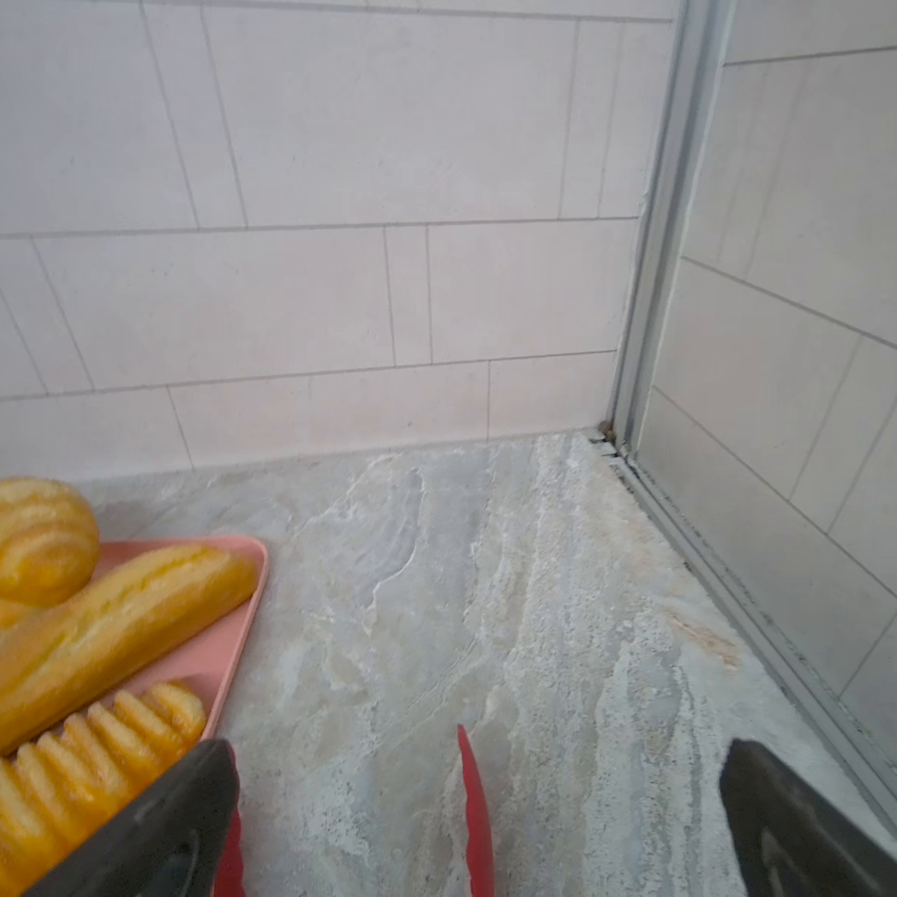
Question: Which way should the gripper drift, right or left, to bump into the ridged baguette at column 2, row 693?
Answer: left

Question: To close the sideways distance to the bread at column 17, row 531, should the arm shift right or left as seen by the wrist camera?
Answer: left

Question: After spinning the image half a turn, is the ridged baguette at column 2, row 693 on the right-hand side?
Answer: yes

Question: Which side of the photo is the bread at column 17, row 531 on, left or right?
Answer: left

